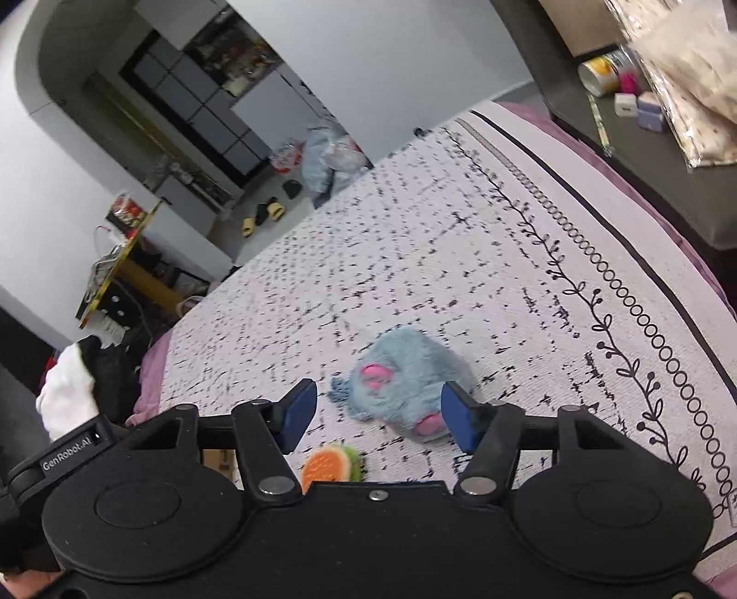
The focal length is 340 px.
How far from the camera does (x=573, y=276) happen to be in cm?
26.1

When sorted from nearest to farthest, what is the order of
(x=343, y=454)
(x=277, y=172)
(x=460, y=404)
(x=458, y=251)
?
(x=460, y=404) < (x=343, y=454) < (x=458, y=251) < (x=277, y=172)

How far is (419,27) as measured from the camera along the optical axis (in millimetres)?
1060

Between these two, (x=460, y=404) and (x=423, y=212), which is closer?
(x=460, y=404)

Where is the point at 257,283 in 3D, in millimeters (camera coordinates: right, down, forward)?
(-232, -41, 634)

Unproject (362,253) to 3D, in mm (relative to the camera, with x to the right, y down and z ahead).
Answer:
(-22, -71, 476)

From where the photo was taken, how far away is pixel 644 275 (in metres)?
0.21

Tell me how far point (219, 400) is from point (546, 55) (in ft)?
2.64

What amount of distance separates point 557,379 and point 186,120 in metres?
3.65

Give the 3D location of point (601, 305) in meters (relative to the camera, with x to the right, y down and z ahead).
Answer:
(0.175, 0.000, 0.229)

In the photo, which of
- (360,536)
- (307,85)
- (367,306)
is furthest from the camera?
(307,85)

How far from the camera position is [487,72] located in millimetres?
1213

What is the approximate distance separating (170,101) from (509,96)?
3.04 meters

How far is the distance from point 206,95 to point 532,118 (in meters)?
3.26

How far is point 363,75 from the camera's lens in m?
1.21

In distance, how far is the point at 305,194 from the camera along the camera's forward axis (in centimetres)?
205.8

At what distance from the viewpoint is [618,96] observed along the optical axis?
0.36 metres

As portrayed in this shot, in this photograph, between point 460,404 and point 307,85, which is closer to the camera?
point 460,404

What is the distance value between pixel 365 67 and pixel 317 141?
1.743 ft

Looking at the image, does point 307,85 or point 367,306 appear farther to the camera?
point 307,85

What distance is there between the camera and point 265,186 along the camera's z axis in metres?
2.73

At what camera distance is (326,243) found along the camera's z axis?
1.828ft

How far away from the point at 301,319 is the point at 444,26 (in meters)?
1.36
